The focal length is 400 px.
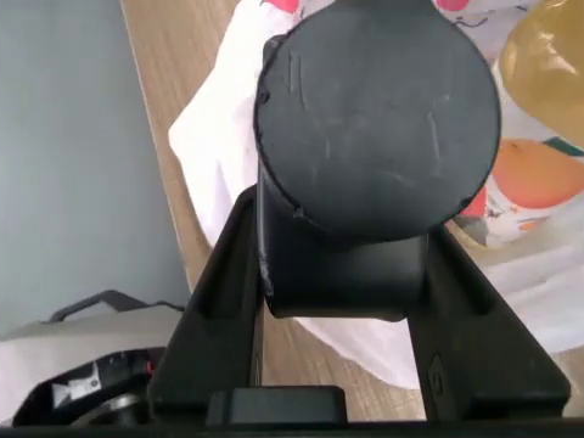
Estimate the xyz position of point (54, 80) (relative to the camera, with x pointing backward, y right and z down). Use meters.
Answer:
(-1.364, -0.815, -0.475)

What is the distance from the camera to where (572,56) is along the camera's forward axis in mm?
124

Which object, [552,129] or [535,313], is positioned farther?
[535,313]

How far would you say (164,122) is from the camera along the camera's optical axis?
12.28 inches

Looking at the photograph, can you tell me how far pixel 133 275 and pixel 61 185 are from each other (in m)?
0.39

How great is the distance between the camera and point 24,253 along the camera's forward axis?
112.4 cm

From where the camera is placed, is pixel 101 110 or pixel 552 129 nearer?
pixel 552 129

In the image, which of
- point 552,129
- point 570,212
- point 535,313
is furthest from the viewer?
point 570,212

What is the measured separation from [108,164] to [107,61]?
1.403 ft

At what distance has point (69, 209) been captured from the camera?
1165mm

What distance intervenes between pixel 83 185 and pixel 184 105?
1030 mm

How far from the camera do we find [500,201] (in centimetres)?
17.6

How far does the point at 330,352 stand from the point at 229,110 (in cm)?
14.5

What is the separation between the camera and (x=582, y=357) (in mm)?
217

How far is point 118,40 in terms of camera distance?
1.42m

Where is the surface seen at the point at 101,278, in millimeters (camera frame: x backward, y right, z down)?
(-1081, -513, 160)

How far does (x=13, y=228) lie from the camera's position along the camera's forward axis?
1.16 meters

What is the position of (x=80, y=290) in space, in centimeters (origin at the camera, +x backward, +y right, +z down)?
(-107.2, -56.5, 19.1)

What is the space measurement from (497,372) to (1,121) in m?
1.63

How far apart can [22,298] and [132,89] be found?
72.5 centimetres

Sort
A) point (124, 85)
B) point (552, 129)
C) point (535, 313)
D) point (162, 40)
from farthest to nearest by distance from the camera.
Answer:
point (124, 85) → point (162, 40) → point (535, 313) → point (552, 129)

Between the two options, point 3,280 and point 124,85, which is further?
point 124,85

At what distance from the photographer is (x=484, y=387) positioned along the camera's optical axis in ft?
0.22
